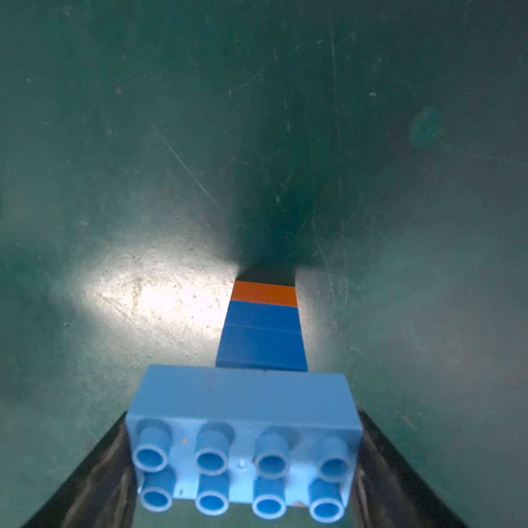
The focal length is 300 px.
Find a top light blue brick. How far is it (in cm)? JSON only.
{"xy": [238, 435], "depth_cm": 7.7}
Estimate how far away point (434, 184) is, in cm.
13.1
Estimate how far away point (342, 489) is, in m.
0.08
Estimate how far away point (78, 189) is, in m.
0.15
